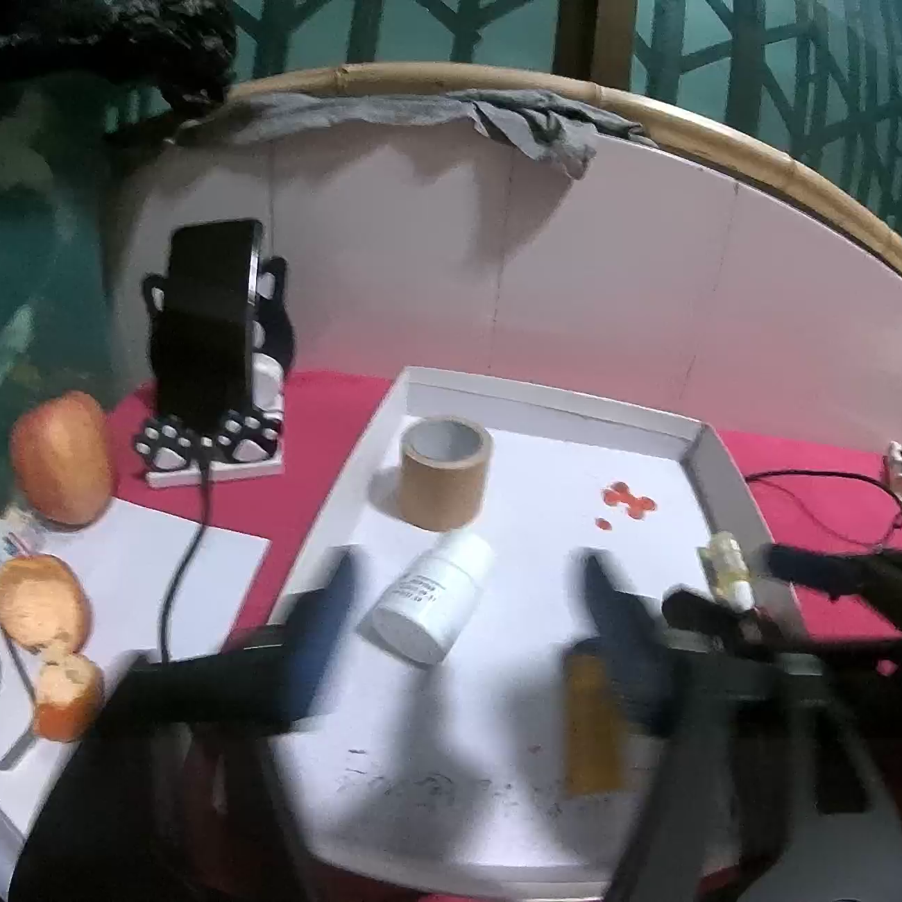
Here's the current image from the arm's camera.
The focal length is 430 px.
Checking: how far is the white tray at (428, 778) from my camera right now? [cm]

13.6 cm

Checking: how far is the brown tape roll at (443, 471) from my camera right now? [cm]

22.1 cm

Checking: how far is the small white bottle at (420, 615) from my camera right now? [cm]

16.2 cm

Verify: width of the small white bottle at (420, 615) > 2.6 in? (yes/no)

no

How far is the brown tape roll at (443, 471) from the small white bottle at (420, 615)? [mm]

81 mm

